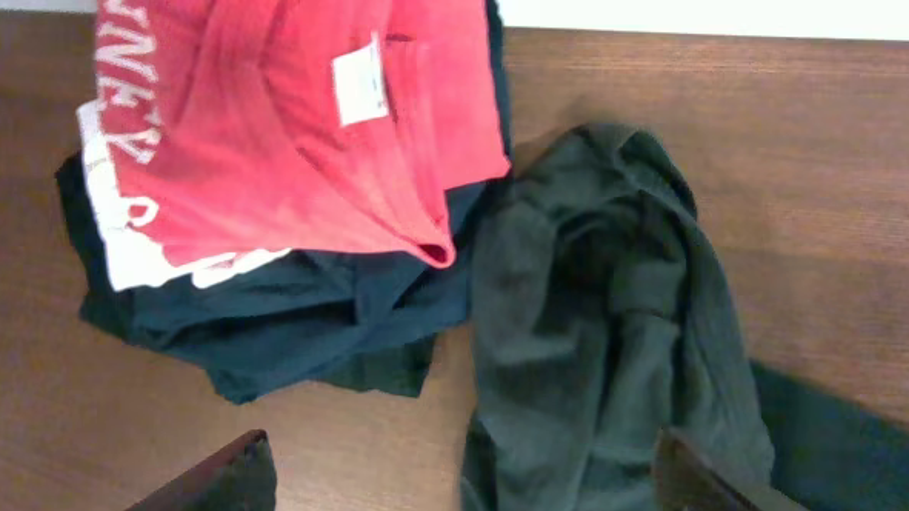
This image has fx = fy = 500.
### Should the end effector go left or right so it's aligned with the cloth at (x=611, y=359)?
Right.

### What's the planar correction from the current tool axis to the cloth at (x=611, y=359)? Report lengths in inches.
The alignment correction needed for the cloth at (x=611, y=359) in the tool frame is 3.6 inches to the right and 4.5 inches down.

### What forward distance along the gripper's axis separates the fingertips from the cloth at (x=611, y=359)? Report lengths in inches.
The cloth at (x=611, y=359): 7.5 inches.

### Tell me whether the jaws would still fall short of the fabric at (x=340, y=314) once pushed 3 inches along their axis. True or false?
True

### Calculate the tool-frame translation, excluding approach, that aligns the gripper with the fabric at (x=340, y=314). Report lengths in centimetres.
It's 7.5 centimetres to the left and 7.7 centimetres down in the gripper's frame.

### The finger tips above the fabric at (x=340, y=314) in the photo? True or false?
False.

